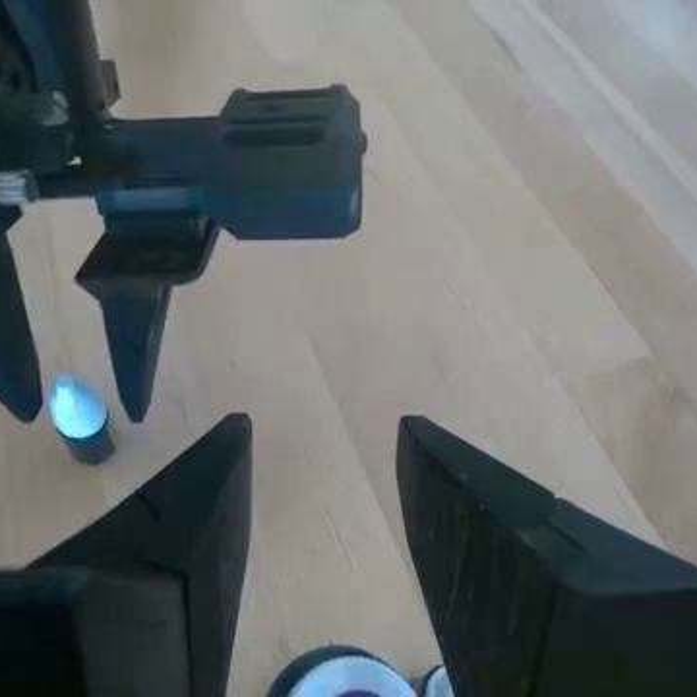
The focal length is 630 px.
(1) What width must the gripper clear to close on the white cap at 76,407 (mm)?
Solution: 21 mm
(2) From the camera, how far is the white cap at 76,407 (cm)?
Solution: 21.8 cm
